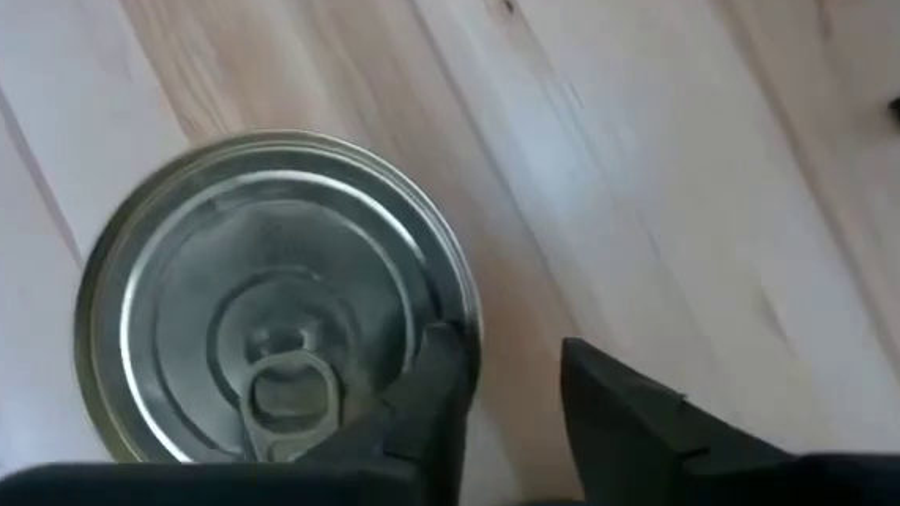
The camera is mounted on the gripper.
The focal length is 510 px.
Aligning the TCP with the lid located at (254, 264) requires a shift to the left.
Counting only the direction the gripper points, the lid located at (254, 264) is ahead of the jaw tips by 0.037 meters.
